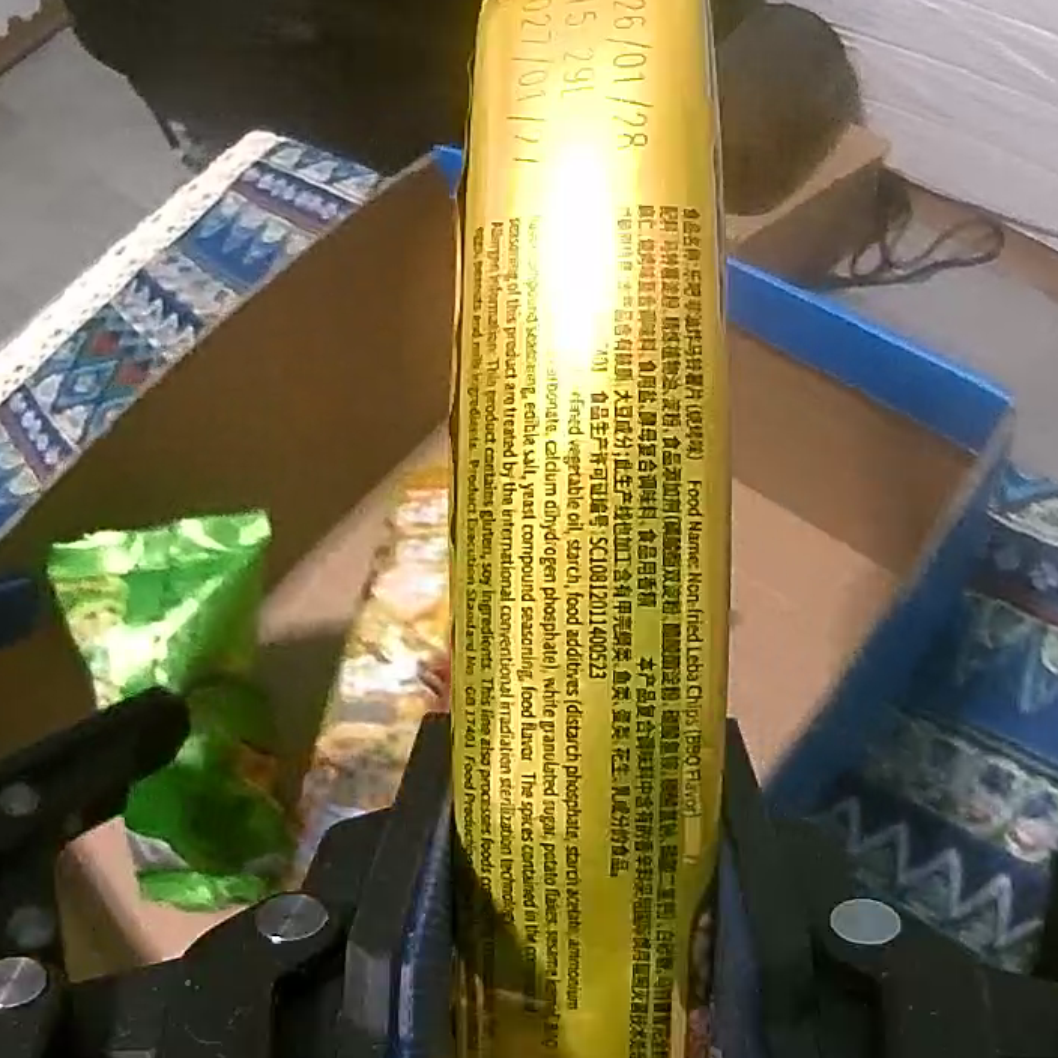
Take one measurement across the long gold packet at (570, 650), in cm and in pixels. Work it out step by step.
Physical size: about 2.9 cm
Opposite edges: (451, 649), (726, 653)
Size in the image = sqrt((726 - 451)^2 + (653 - 649)^2) = 275 px
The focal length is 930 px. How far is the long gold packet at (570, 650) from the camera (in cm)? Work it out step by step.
Depth = focal length * physical size / size in the image = 930 * 2.9 / 275 = 9.8 cm
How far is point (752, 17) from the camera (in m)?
0.806
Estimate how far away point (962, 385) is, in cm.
21.2
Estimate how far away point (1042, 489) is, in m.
0.301
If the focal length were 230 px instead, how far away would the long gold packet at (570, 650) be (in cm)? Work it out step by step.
Depth = focal length * physical size / size in the image = 230 * 2.9 / 275 = 2.4 cm
